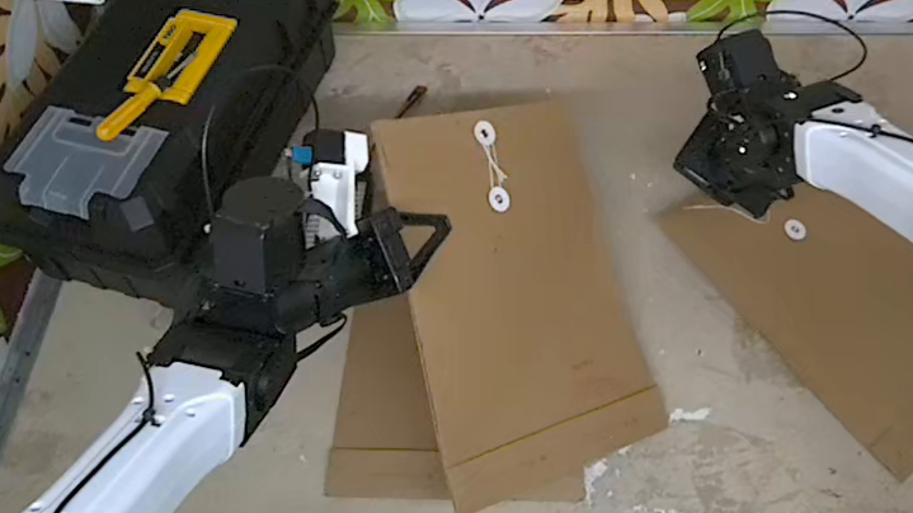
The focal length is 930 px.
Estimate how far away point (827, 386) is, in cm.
92.3
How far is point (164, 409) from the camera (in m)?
0.559
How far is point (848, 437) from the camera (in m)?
0.892
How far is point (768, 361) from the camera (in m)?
0.939
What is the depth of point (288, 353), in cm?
65.6
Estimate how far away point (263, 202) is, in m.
0.655
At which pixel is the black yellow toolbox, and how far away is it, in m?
(100, 180), 0.857 m
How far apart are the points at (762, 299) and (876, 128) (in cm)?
36.6
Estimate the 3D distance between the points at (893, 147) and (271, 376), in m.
0.457
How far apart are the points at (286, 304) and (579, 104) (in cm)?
60.9
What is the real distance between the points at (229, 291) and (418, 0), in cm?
64.2
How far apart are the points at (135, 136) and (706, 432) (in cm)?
61.8
